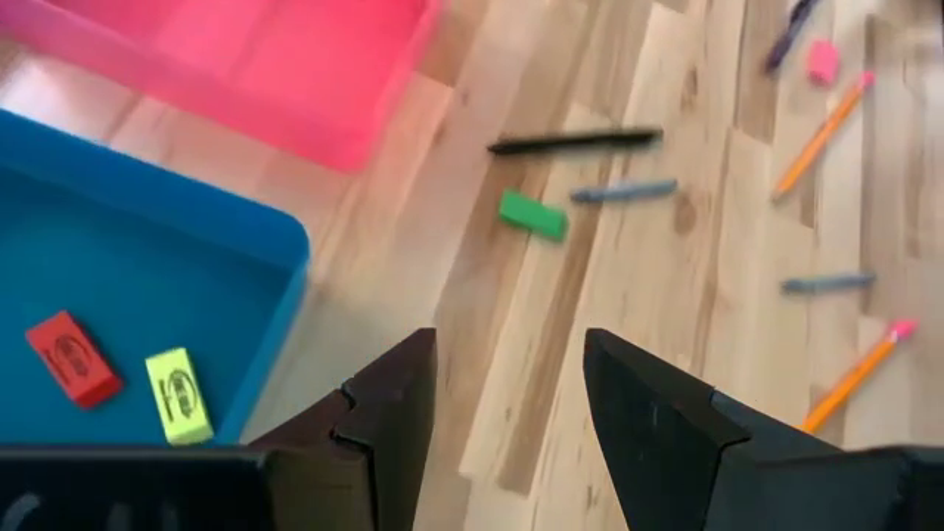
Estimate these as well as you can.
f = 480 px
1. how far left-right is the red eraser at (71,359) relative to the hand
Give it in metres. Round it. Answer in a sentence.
With respect to the gripper tips, the lateral displacement of the red eraser at (71,359) is 0.22 m left.
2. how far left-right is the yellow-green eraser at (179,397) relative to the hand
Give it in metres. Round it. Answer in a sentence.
With respect to the gripper tips, the lateral displacement of the yellow-green eraser at (179,397) is 0.17 m left.
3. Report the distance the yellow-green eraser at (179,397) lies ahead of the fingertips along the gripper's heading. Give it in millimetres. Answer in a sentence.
For the fingertips to be even with the yellow-green eraser at (179,397), the arm must advance 113 mm.
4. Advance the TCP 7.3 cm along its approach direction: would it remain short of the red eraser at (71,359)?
yes
